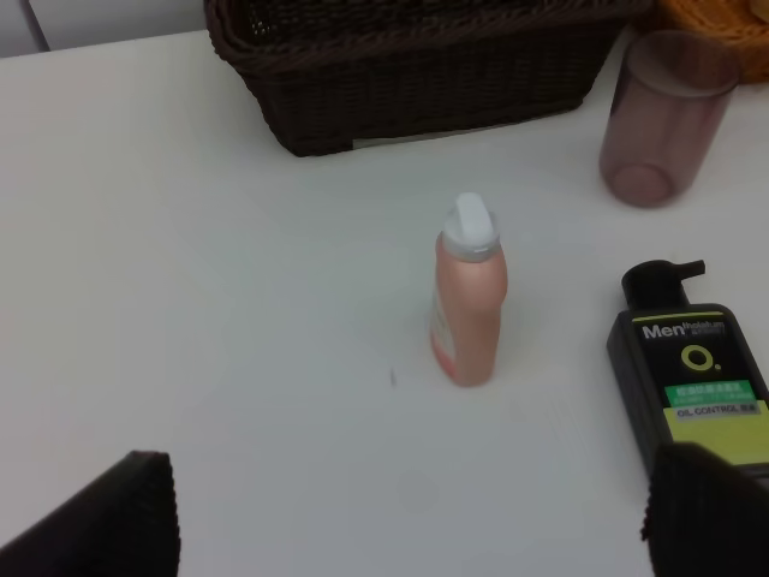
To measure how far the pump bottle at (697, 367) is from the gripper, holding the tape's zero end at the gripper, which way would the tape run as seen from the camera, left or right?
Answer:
right
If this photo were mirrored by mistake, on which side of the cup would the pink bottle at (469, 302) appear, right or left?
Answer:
right
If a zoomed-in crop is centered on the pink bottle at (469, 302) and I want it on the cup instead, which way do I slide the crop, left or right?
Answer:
right
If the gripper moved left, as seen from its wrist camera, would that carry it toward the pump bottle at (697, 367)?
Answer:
no
